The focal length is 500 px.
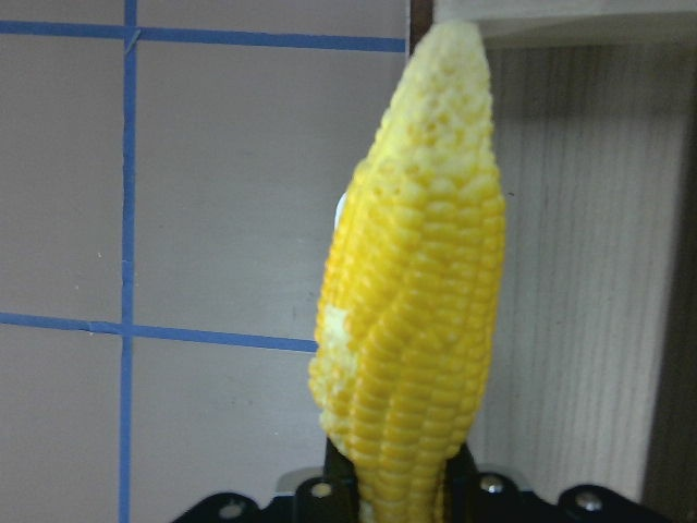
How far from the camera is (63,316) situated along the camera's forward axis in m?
0.434

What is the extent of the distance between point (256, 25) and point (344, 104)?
0.090 m

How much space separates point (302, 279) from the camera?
41.6 centimetres

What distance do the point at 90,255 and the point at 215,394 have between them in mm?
158

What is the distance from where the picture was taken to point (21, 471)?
1.512 ft

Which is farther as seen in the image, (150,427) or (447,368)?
(150,427)

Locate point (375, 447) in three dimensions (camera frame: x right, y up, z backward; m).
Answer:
(0.006, -0.045, -0.123)

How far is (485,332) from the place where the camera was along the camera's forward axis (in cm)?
12.1

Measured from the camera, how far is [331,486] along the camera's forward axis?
0.117m

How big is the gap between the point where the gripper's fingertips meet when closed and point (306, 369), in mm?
274

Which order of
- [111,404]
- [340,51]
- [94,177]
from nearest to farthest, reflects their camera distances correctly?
[340,51]
[94,177]
[111,404]

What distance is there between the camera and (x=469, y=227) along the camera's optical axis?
0.112 m

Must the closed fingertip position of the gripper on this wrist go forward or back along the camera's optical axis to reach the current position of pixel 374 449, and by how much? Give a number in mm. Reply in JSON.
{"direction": "back", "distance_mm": 37}

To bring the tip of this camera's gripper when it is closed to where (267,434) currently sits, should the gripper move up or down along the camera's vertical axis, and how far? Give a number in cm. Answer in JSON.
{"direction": "down", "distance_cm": 9.1}

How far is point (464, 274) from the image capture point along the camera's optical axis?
11.4 centimetres

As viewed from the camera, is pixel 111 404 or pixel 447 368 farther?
pixel 111 404

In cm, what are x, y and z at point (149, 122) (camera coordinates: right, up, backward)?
(-16.2, 11.3, -40.5)

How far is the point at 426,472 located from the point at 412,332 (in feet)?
0.124

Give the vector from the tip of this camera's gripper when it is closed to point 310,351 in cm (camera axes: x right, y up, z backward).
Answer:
(-4.6, -1.6, -26.4)

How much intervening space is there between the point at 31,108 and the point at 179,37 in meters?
0.137

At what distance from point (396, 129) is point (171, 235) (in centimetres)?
34.2

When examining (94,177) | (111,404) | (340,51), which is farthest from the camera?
(111,404)

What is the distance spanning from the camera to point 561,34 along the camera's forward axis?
0.653 feet

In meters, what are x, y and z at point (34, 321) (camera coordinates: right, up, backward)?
(-0.275, -0.051, -0.436)

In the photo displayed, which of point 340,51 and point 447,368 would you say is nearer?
point 447,368

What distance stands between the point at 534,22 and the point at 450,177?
0.362 feet

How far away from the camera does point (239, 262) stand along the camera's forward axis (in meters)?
0.417
